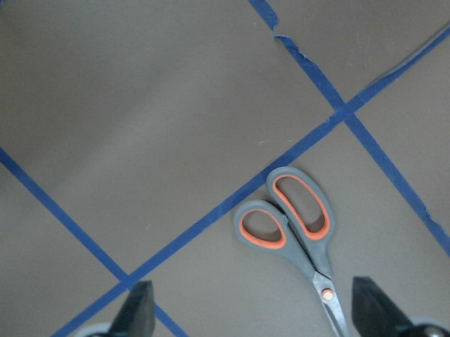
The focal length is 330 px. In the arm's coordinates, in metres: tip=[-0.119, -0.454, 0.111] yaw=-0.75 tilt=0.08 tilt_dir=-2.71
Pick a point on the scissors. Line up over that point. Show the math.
Scissors: at (302, 245)
Spot straight below the gripper: (246, 215)
Gap right in the image ≈ 0.048 m
Gap up in the image ≈ -0.030 m
Image right, in the arm's axes = (cos(yaw), sin(yaw)) = (cos(-0.75), sin(-0.75)) = (0.732, -0.682)
Image up, in the arm's axes = (-sin(yaw), cos(yaw)) = (0.682, 0.732)
Move = gap right × image right + gap up × image up = 0.048 × (0.732, -0.682) + (-0.030) × (0.682, 0.732) = (0.015, -0.055) m
Goal = tip + move = (-0.119, -0.454) + (0.015, -0.055) = (-0.104, -0.509) m
Distance to move = √(0.015² + (-0.055)²) = 0.057 m
Lined up before the move (within 0.02 m)? 0.057 ≥ 0.02, so no
